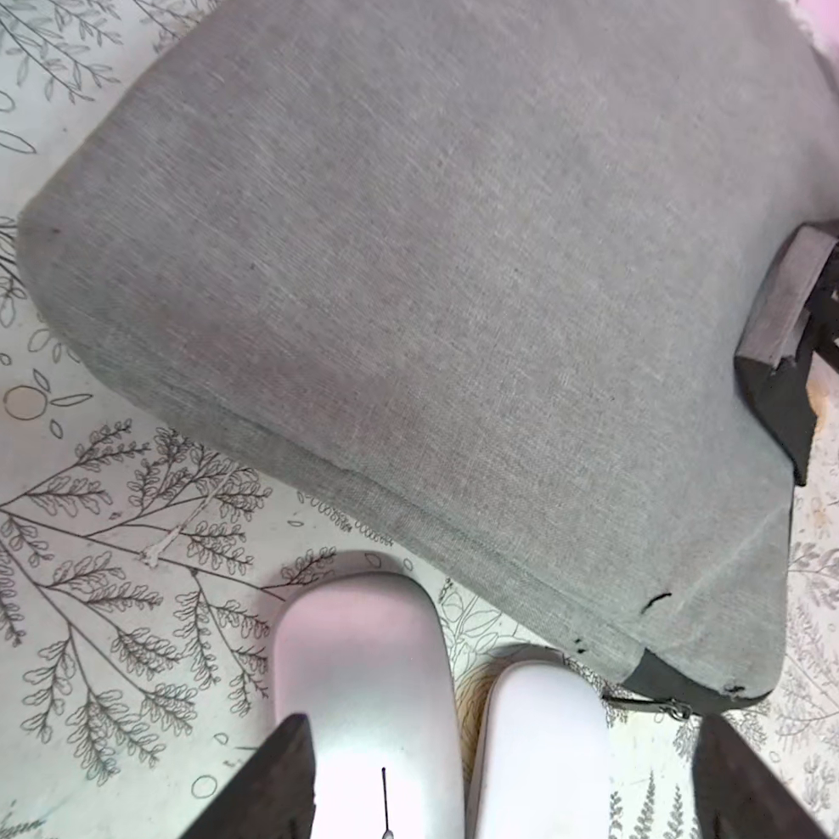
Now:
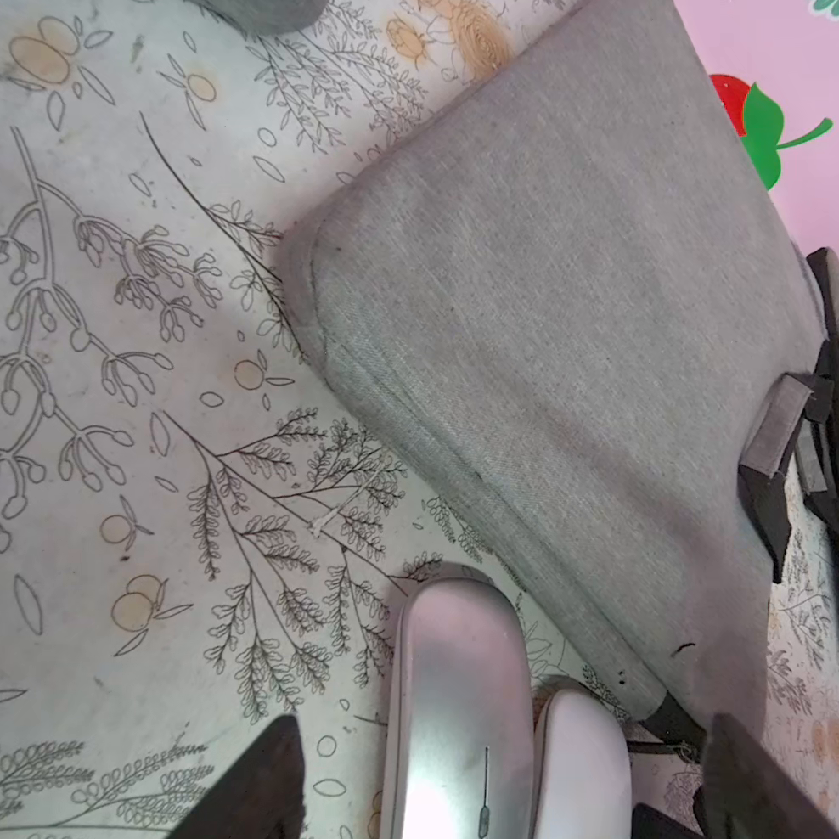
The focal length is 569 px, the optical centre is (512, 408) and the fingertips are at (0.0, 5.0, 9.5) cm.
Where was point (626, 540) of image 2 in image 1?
[562, 490]
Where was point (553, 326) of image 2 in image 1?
[423, 249]
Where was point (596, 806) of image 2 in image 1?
[560, 788]
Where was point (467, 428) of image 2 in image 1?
[299, 410]
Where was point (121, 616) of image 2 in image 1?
out of view
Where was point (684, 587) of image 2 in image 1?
[653, 529]
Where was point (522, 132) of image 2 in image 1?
out of view
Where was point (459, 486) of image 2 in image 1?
[310, 478]
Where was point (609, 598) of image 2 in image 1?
[543, 565]
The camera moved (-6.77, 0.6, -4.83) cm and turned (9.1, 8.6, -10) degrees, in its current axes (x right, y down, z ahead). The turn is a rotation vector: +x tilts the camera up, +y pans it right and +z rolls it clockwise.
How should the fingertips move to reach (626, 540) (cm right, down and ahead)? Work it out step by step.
In image 1: (562, 490)
Lens distortion: small
Corrected for the turn = (562, 490) rotated by (-9.1, -8.6, 10) degrees = (453, 585)
Parallax in x = 453 - 626 = -173 px
Pixels from centre = 453 - 512 = -59 px
Depth = (focal length * move right - pixels from centre * move ahead) / parallax = (569 * (-6.77) - (-59) * (-4.83)) / (-173) = (-3852.13 - 284.97) / (-173) = -4137.1 / (-173) = 23.9 cm
Right of the camera ≈ 4.8 cm
Down from the camera ≈ 5.2 cm
From the fingertips = (right, down, depth) - fingertips = (4.8, 5.2, 23.9) - (0.0, 5.0, 9.5) = (4.8, 0.2, 14.4) cm
Between the fingers? no
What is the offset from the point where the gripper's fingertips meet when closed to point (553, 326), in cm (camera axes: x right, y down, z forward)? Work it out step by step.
In image 1: (423, 249)
Lens distortion: small
Corrected for the turn = (423, 249) rotated by (-9.1, -8.6, 10) degrees = (359, 319)
Parallax in x = 359 - 553 = -194 px
Pixels from centre = 359 - 512 = -153 px
Depth = (focal length * move right - pixels from centre * move ahead) / parallax = (569 * (-6.77) - (-153) * (-4.83)) / (-194) = (-3852.13 - 738.99) / (-194) = -4591.12 / (-194) = 23.7 cm
Right of the camera ≈ 1.7 cm
Down from the camera ≈ -3.2 cm
From the fingertips = (right, down, depth) - fingertips = (1.7, -3.2, 23.7) - (0.0, 5.0, 9.5) = (1.7, -8.2, 14.2) cm
Between the fingers? no
